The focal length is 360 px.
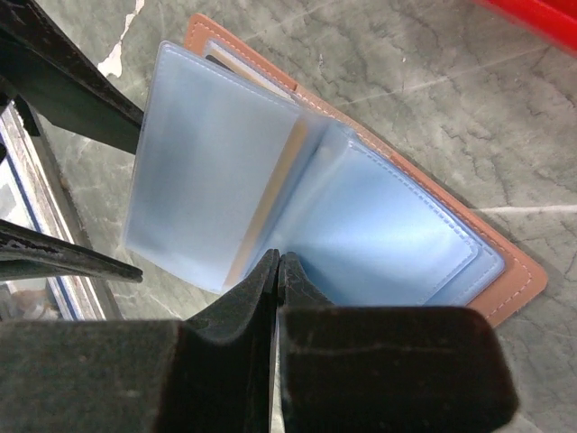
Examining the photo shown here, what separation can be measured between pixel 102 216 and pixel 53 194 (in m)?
0.088

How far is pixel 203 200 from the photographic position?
0.471 feet

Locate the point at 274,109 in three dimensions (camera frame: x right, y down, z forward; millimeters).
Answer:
(-7, -36, 122)

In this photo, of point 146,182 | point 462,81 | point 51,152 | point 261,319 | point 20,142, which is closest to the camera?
point 261,319

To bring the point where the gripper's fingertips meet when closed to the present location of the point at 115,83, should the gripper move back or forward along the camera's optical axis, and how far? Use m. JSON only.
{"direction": "forward", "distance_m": 0.062}

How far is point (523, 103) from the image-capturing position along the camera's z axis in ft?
0.313

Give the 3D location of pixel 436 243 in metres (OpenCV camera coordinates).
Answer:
(0.045, 0.009, 0.111)

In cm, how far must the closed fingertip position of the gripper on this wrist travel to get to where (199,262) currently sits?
4.2

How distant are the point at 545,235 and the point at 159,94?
13.2 cm

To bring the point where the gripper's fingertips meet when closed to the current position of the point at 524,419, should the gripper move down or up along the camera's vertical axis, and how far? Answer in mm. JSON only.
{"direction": "down", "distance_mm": 49}

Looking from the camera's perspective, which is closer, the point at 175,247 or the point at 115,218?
the point at 175,247

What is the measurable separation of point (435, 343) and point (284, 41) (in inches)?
5.16

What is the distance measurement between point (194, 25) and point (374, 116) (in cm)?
9.5

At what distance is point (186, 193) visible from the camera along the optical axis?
0.144 metres

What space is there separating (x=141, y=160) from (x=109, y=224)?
139mm

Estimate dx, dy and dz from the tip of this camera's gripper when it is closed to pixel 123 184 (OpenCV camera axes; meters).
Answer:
(-0.111, -0.036, 0.083)

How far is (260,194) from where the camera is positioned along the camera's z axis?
0.450 feet

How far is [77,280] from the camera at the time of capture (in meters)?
0.318

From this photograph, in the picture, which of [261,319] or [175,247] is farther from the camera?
[175,247]

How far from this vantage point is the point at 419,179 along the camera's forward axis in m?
0.117

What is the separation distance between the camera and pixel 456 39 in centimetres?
10.2

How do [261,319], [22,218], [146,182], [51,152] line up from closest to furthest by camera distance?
[261,319] < [146,182] < [51,152] < [22,218]

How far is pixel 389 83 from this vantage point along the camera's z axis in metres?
0.116

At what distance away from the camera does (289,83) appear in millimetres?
137

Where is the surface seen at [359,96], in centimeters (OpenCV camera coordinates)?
(2.2, -4.1, 12.3)

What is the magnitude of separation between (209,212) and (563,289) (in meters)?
0.122
